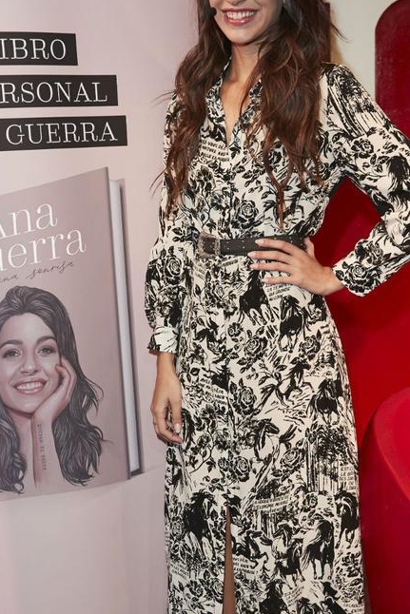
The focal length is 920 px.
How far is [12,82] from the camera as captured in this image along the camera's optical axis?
1.95m

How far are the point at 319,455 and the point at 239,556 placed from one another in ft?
0.98

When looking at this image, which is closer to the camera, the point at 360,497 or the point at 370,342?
the point at 360,497

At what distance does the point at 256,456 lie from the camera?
6.72ft

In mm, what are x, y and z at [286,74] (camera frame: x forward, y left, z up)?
(1955, -170, 484)

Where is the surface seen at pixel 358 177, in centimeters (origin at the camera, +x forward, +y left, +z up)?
(200, -33, 28)

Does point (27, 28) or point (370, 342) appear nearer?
point (27, 28)

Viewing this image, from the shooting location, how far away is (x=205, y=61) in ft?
6.89

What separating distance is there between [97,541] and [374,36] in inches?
75.1

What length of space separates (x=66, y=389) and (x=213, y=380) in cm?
34

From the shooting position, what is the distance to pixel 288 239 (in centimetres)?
203

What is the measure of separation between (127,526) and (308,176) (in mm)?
956

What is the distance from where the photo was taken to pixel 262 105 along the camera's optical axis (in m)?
1.97

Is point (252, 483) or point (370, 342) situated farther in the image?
point (370, 342)

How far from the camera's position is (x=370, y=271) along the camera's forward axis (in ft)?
6.67

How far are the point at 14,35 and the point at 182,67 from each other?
15.4 inches

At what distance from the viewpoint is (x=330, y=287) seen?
6.67 feet

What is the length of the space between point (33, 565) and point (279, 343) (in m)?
0.78

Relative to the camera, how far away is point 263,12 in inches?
77.1

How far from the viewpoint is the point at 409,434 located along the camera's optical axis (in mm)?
2153

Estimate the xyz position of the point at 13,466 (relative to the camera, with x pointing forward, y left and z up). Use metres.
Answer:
(2.07, 0.43, -0.36)
